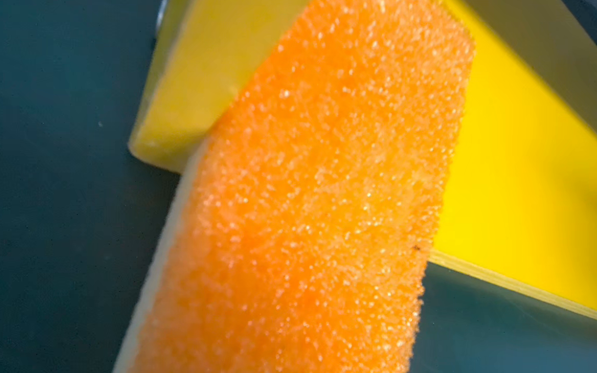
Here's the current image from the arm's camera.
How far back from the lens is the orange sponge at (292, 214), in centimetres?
Approximately 7 centimetres.
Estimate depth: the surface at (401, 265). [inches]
Approximately 3 inches.
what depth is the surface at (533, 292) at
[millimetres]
Approximately 178 millimetres.
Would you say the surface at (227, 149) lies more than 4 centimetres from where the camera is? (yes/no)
Yes.
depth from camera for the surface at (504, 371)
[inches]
Approximately 6 inches.
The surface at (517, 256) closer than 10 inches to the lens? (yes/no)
Yes.
